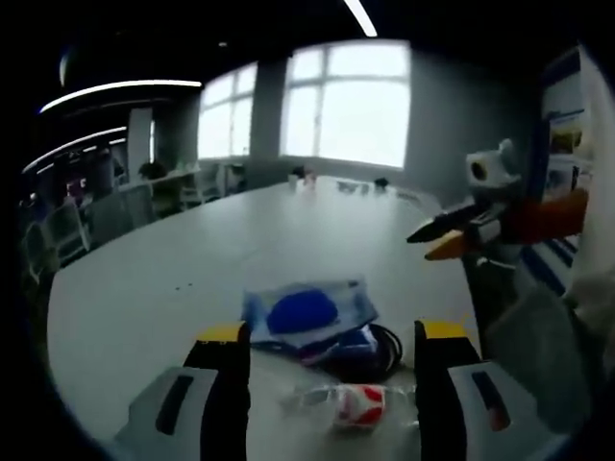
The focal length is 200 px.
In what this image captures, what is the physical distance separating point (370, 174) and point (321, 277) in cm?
212.0

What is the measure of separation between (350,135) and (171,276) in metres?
2.402

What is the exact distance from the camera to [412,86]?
1696 millimetres

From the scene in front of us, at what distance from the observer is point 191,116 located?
321.4 centimetres

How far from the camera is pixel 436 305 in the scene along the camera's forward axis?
376 mm

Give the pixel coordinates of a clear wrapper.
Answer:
(351,403)

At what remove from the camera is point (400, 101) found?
6.076 ft

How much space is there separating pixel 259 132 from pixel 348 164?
1.514 meters

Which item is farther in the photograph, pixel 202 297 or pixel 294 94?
pixel 294 94

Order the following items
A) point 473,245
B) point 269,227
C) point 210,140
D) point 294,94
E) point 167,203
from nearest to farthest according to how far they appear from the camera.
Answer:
point 473,245
point 269,227
point 294,94
point 210,140
point 167,203

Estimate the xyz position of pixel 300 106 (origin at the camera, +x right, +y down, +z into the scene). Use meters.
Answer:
(-0.351, -1.786, 2.367)

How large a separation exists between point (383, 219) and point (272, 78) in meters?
2.916

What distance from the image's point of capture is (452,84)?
1.471 meters

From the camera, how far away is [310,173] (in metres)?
1.391

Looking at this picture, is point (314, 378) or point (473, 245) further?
point (314, 378)

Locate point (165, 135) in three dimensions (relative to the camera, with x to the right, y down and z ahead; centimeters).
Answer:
(-449.2, -283.0, 386.2)

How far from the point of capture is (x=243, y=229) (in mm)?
678

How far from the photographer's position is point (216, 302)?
34.6 cm
